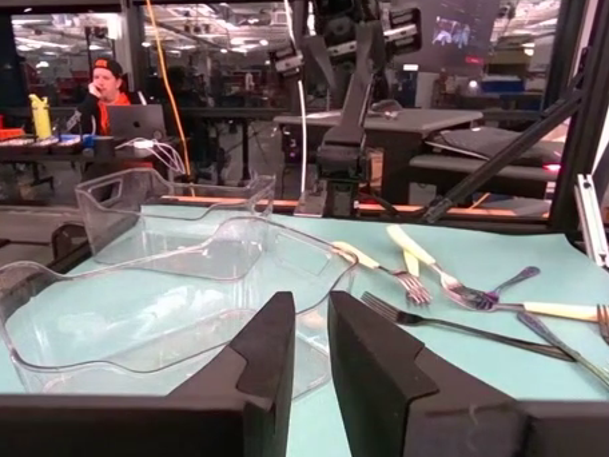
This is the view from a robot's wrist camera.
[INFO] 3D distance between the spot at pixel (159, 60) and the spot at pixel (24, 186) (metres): 1.54
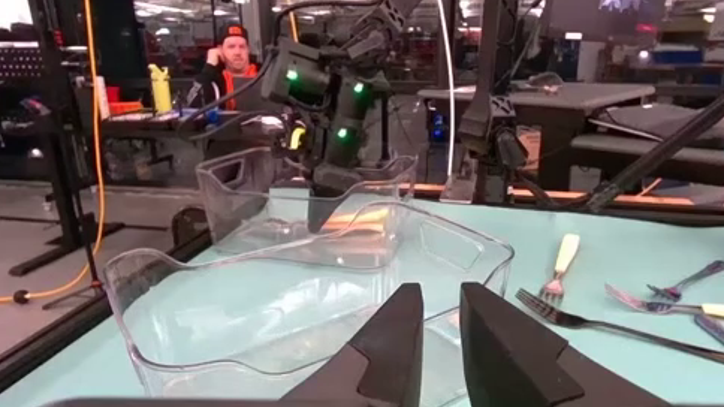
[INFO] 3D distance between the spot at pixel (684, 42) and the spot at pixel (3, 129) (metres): 3.98
